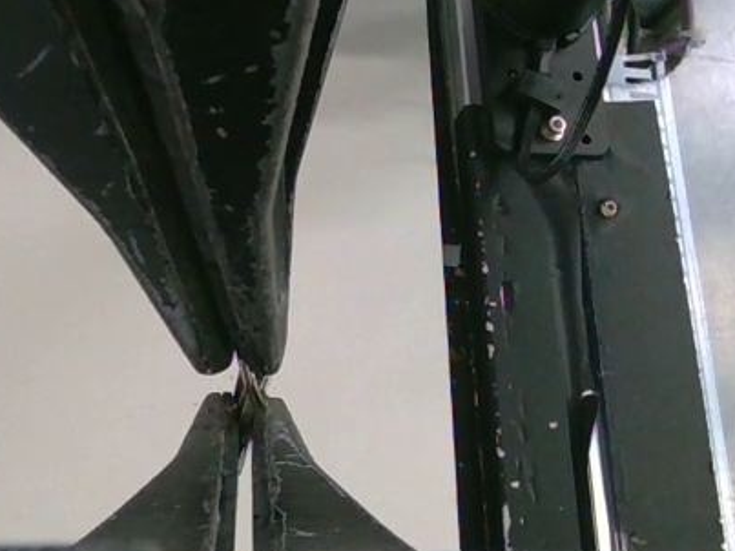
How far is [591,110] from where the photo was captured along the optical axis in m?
0.474

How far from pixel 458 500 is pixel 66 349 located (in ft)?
0.709

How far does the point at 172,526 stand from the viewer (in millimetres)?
82

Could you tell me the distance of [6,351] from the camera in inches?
14.56

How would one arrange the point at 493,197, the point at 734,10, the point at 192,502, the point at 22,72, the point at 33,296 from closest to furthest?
1. the point at 22,72
2. the point at 192,502
3. the point at 33,296
4. the point at 493,197
5. the point at 734,10

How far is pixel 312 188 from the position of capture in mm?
436

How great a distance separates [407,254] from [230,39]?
0.375 metres

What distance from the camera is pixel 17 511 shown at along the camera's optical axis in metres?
0.350

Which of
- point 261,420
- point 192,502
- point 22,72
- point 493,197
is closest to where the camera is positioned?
point 22,72

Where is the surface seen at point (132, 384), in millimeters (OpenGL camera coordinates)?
(-119, -55, -381)

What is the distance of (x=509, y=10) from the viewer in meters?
0.470

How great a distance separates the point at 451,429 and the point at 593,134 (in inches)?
7.62

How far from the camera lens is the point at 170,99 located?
7.1cm

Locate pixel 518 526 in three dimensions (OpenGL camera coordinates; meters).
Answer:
(0.076, -0.129, -0.408)

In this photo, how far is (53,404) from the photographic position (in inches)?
14.51

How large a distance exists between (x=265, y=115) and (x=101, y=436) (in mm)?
334

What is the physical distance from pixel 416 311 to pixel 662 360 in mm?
139

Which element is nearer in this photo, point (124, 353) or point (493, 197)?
point (124, 353)

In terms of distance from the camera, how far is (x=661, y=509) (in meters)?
0.427

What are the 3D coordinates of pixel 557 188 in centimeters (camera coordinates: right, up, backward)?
(10.6, 4.9, -46.8)

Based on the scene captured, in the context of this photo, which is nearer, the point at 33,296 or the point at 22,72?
the point at 22,72

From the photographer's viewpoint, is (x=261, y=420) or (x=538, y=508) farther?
(x=538, y=508)

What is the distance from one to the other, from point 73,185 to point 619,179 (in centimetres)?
43.6
